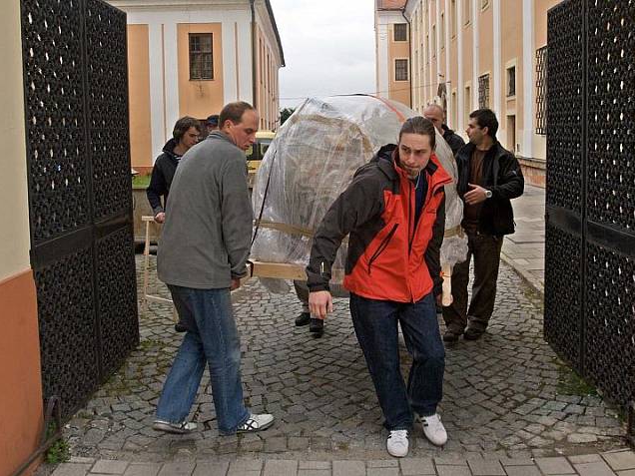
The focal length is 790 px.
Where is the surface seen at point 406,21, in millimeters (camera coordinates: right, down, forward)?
(6664, -16152, 59041)

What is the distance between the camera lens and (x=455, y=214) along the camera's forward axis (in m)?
5.68

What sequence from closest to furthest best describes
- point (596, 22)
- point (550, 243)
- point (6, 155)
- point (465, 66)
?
point (6, 155), point (596, 22), point (550, 243), point (465, 66)

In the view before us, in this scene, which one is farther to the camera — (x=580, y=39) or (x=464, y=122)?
(x=464, y=122)

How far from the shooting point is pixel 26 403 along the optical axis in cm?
423

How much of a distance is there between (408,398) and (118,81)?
133 inches

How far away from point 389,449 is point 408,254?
109 cm

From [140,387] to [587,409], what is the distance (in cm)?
305

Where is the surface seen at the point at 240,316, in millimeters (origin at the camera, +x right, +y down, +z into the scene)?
(-782, 798, 8040)

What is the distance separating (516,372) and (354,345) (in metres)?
1.46

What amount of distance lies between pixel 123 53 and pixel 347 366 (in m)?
3.07

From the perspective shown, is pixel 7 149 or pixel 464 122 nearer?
pixel 7 149

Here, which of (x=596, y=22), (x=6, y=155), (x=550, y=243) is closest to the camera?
(x=6, y=155)

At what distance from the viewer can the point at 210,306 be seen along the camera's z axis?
4.48 meters

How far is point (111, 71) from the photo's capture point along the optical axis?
601cm

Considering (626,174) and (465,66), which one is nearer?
(626,174)

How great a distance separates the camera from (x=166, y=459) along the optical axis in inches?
175

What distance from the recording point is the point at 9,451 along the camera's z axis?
13.1 ft

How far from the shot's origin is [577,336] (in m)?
5.66

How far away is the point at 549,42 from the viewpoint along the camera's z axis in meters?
6.35

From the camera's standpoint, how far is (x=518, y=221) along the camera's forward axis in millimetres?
15459

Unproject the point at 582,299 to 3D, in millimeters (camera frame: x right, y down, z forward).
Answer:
(1853, 433, 5513)

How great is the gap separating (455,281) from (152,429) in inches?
116
